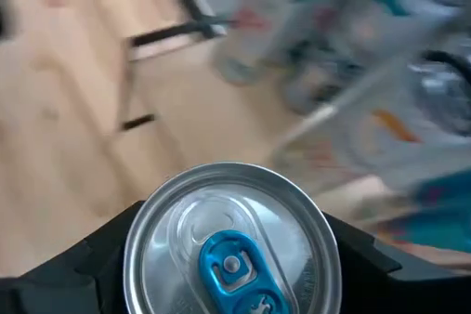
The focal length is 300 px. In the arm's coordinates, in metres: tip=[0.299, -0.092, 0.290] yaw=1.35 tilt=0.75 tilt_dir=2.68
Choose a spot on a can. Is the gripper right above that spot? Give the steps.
Can: pixel (232, 250)
Where the gripper would land: (226, 215)
Offset right in the image ≈ -0.008 m
Offset up in the image ≈ -0.015 m
Image right, in the arm's axes = (cos(yaw), sin(yaw)) = (cos(1.35), sin(1.35)) = (0.219, 0.976)
Image up, in the arm's axes = (-sin(yaw), cos(yaw)) = (-0.976, 0.219)
Move = offset right * image right + offset up * image up = -0.008 * (0.219, 0.976) + (-0.015) * (-0.976, 0.219) = (0.013, -0.011) m
New position = tip + move = (0.299, -0.092) + (0.013, -0.011) = (0.312, -0.103) m
Length of the move = sqrt(0.013^2 + (-0.011)^2) = 0.017 m
Lined up (within 0.02 m)? 0.017 < 0.02, so yes
